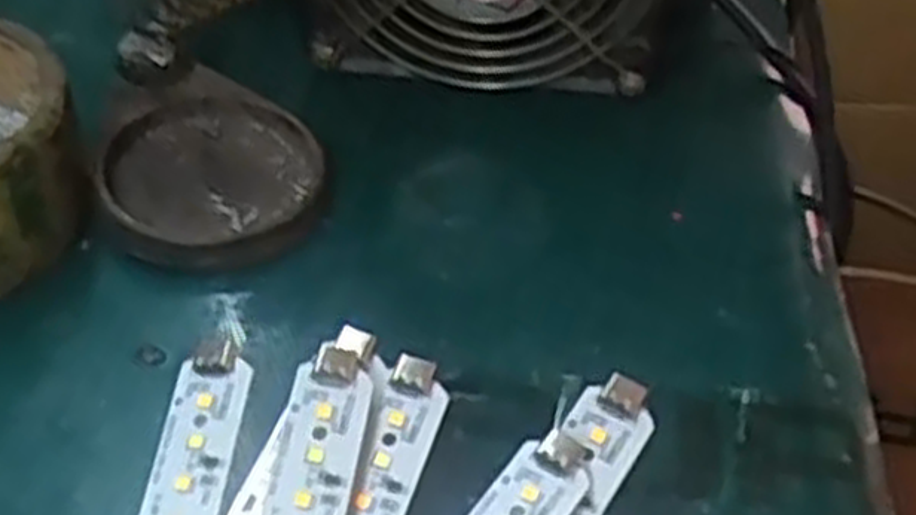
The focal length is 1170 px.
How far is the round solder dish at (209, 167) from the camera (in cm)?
35.9
